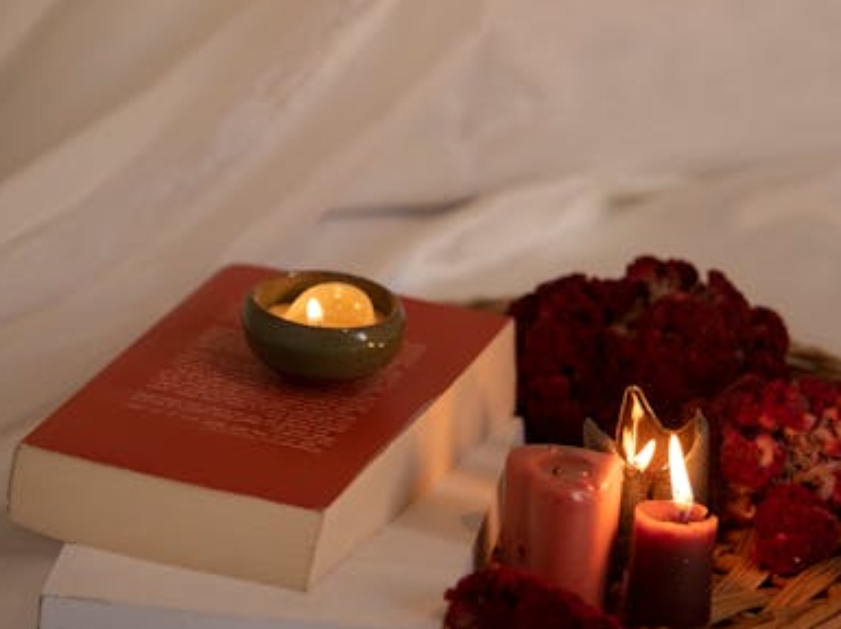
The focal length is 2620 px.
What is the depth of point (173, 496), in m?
1.035
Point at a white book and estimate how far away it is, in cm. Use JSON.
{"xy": [278, 616], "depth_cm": 101.3}
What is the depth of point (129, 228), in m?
1.369
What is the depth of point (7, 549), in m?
1.120
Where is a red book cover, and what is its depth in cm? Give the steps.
Pixel: (254, 407)
Endpoints: (27, 437), (503, 324)
Size in pixels = √((503 - 27)² + (437 - 324)²) = 489 px
Real size ≈ 20.5 cm
Distance = focal length × real size / size in pixels = 2620 × 20.5 / 489 = 109.8 cm
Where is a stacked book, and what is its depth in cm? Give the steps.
Pixel: (271, 494)
Endpoints: (22, 525), (516, 437)
Size in pixels = √((516 - 22)² + (525 - 437)²) = 502 px
Real size ≈ 20.2 cm
Distance = focal length × real size / size in pixels = 2620 × 20.2 / 502 = 105.4 cm
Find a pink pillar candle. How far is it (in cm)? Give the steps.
Pixel: (560, 514)
Endpoints: (547, 444), (586, 601)
Size in pixels = √((586 - 547)² + (601 - 444)²) = 162 px
Real size ≈ 6.5 cm
Distance = focal length × real size / size in pixels = 2620 × 6.5 / 162 = 105.1 cm
